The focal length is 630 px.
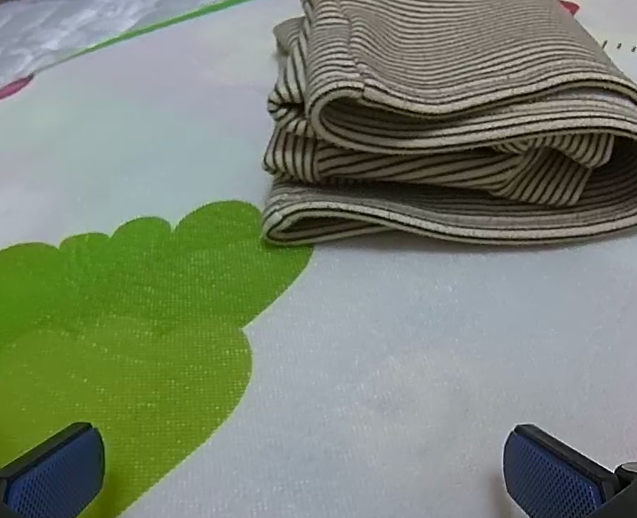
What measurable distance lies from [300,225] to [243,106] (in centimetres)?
12.5

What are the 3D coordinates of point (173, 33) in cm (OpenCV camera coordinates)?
(-10.5, -16.5, 43.0)

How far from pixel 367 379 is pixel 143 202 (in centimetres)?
14.6

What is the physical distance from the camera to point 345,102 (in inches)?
8.06

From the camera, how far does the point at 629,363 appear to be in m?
0.170

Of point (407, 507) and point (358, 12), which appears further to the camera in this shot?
point (358, 12)

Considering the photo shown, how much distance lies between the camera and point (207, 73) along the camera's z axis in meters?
0.370

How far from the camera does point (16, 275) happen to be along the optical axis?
0.801 feet

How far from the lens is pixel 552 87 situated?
0.199 m

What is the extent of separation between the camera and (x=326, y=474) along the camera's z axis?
16.1 cm

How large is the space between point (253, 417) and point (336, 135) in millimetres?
94

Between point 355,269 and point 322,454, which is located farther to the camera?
point 355,269

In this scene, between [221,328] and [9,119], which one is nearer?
[221,328]

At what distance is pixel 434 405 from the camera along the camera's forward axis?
0.562 feet

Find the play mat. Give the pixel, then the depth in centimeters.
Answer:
(382, 360), 18.7 centimeters

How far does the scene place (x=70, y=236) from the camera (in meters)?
0.261

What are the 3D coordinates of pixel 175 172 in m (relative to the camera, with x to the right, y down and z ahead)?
(-0.069, -0.042, 0.294)

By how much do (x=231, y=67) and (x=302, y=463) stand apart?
10.89 inches
